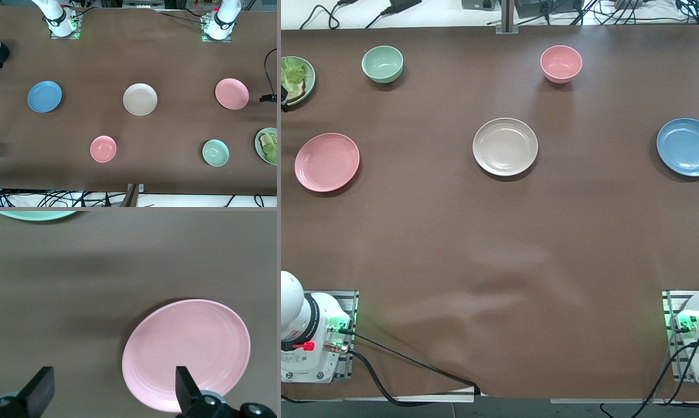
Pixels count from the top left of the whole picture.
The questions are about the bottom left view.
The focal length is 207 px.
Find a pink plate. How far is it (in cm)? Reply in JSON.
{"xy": [187, 355], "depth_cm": 33.2}
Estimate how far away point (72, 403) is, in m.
0.338
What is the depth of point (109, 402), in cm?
34.6
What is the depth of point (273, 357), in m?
0.355
